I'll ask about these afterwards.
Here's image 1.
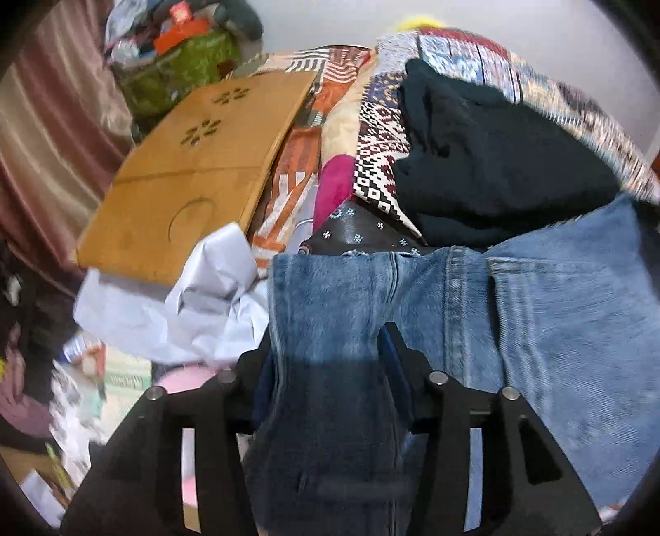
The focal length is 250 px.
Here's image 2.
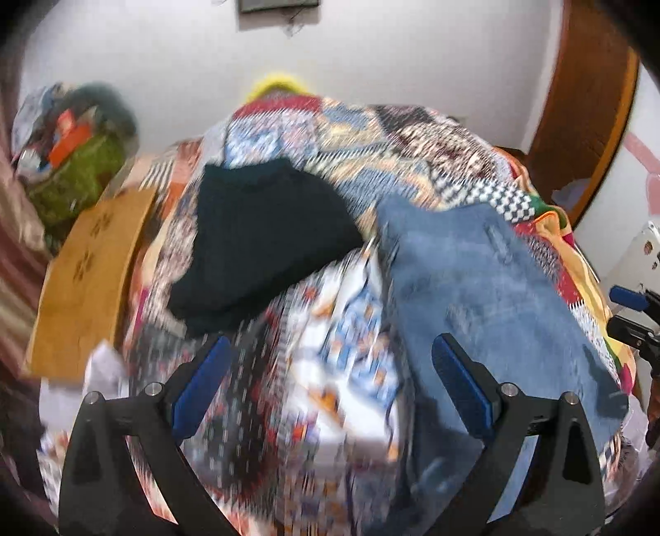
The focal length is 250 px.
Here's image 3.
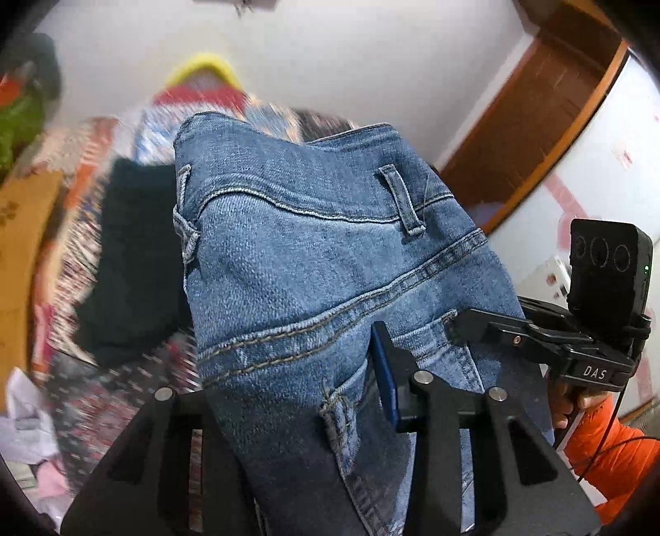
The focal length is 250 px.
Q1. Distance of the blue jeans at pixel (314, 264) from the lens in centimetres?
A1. 10.6 centimeters

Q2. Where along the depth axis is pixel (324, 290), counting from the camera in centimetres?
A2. 10.1 centimeters

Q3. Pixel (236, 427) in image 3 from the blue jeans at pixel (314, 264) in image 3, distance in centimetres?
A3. 7.0 centimeters

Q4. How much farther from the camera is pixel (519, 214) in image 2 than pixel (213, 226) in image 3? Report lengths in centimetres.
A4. 29.7 centimeters

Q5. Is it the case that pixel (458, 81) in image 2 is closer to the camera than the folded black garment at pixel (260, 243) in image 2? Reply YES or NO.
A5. NO

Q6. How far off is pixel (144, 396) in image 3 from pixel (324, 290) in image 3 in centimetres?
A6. 26.0 centimeters

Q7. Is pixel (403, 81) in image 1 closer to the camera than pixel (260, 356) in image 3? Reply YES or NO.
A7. NO

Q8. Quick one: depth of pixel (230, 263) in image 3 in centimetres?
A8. 8.4 centimeters

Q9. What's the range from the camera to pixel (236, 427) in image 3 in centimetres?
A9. 6.0 centimeters

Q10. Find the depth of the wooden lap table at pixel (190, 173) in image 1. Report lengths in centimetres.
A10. 28.7 centimeters

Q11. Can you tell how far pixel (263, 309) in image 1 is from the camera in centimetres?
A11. 23.3 centimeters

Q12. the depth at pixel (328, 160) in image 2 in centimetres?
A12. 50.5 centimeters

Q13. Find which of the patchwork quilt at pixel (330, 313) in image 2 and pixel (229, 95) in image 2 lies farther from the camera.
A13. pixel (229, 95) in image 2

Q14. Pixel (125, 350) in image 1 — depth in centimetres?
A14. 27.0 centimeters

